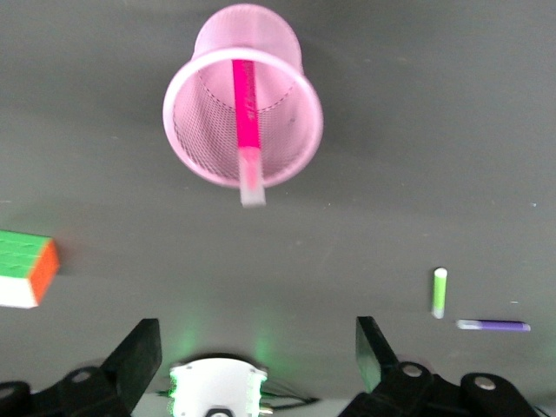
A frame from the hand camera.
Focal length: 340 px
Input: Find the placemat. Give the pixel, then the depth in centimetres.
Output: Not in this picture
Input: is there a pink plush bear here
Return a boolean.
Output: False
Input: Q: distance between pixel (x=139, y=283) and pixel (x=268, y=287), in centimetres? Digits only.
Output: 18.1
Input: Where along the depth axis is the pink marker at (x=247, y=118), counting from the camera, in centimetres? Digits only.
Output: 20.9
